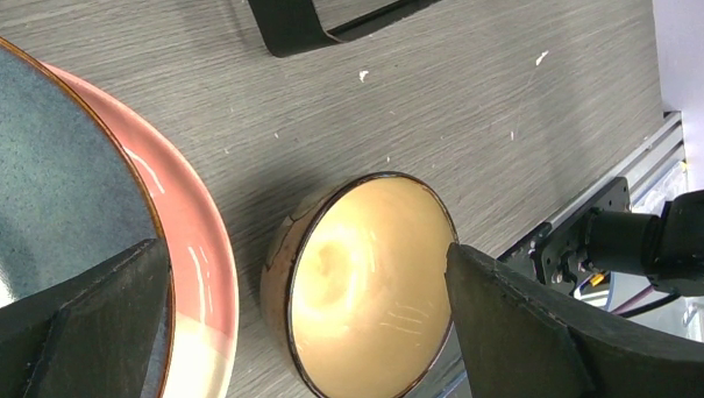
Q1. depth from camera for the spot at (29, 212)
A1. Around 0.164 m.

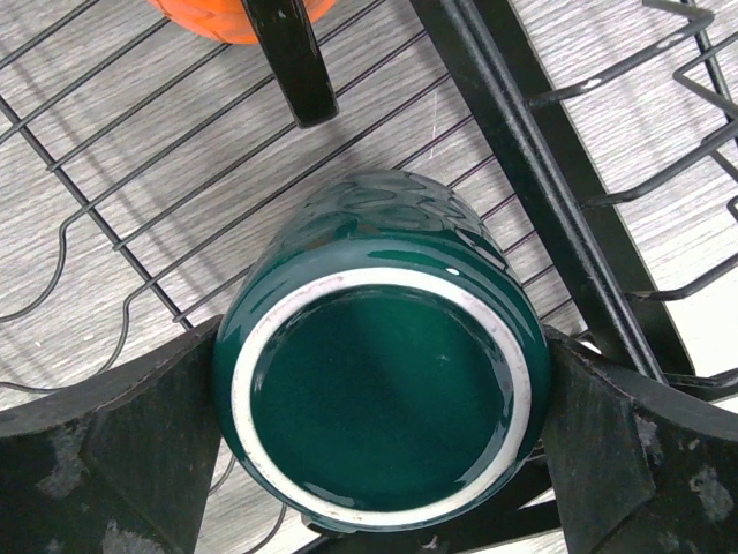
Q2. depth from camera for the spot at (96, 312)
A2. Around 0.222 m.

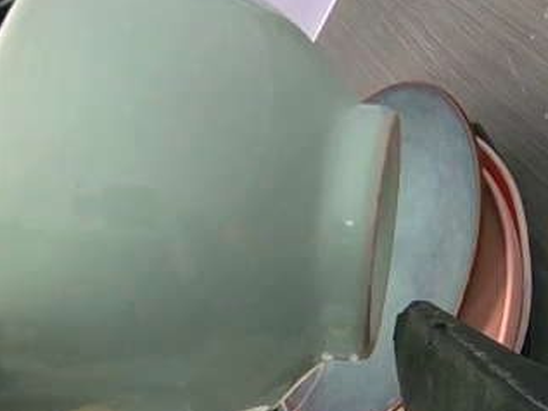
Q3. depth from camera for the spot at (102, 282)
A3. Around 0.115 m.

